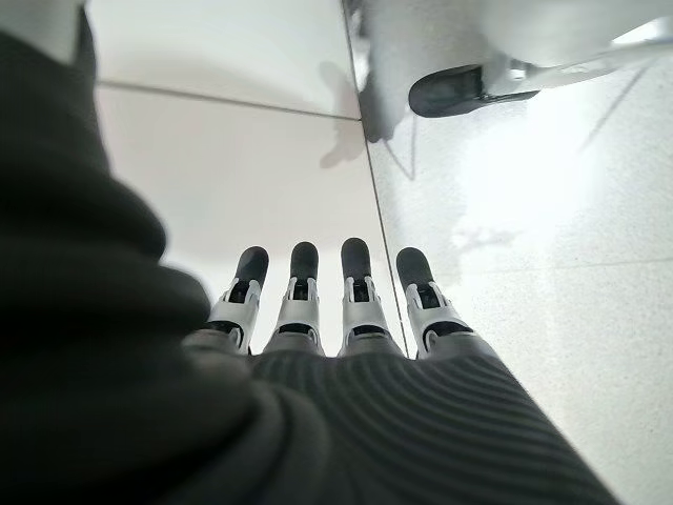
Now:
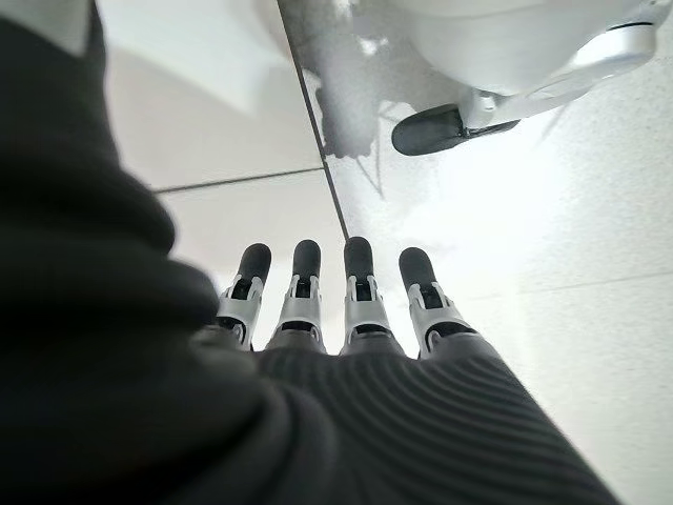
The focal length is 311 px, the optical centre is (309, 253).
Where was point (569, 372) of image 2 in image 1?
[595, 353]
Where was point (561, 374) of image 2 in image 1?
[586, 353]
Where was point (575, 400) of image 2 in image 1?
[598, 381]
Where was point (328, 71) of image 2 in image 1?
[374, 17]
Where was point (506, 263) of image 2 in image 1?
[544, 235]
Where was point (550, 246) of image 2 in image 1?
[594, 220]
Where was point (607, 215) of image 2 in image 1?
[658, 190]
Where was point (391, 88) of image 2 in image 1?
[441, 39]
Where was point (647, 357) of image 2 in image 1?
out of view
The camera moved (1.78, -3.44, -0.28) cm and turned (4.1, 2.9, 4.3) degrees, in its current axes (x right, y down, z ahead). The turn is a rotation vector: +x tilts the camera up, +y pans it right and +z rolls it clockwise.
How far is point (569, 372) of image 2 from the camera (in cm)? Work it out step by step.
Same point in image 1: (595, 353)
Lens distortion: small
With the camera's turn undone = (595, 353) rotated by (-4.1, -2.9, -4.3) degrees = (580, 352)
Shift in y = 352 − 372 = -20 px
Pixels from centre = 352 − 253 = 99 px
Depth = (focal length × move down − pixels from centre × move ahead) ÷ shift = (311 × (-3.44) − 99 × (-0.28)) ÷ (-20) = (-1069.84 − (-27.72)) ÷ (-20) = -1042.12 ÷ (-20) = 52.1 cm
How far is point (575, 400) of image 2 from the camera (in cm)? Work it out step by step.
Same point in image 1: (598, 381)
Lens distortion: small
With the camera's turn undone = (598, 381) rotated by (-4.1, -2.9, -4.3) degrees = (587, 380)
Shift in y = 380 − 400 = -20 px
Pixels from centre = 380 − 253 = 127 px
Depth = (focal length × move down − pixels from centre × move ahead) ÷ shift = (311 × (-3.44) − 127 × (-0.28)) ÷ (-20) = (-1069.84 − (-35.56)) ÷ (-20) = -1034.28 ÷ (-20) = 51.7 cm
